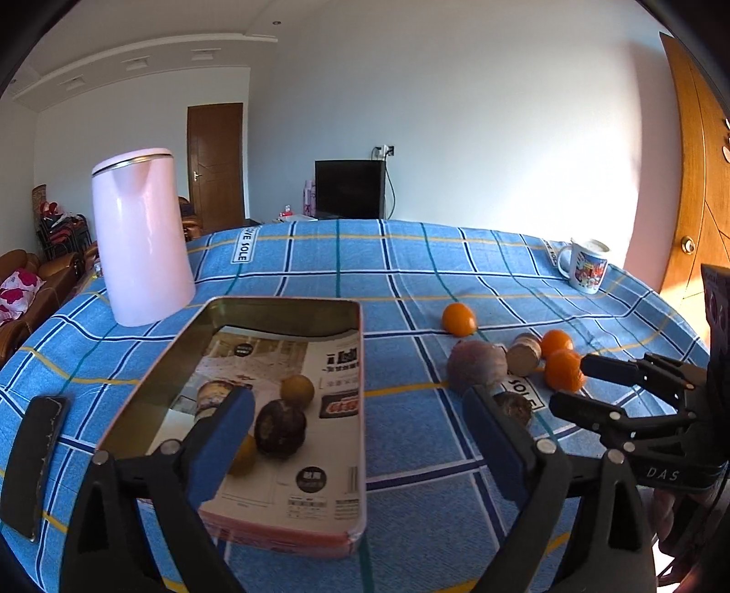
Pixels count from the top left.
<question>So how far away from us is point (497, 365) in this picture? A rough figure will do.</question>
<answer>19 cm</answer>
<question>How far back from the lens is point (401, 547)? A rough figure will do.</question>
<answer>11 cm</answer>
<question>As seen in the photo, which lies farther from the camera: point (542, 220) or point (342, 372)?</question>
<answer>Point (542, 220)</answer>
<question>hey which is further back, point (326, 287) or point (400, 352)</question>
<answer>Point (326, 287)</answer>
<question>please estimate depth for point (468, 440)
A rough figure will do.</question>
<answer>17 cm</answer>
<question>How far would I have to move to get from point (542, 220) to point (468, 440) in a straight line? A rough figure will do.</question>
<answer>129 cm</answer>
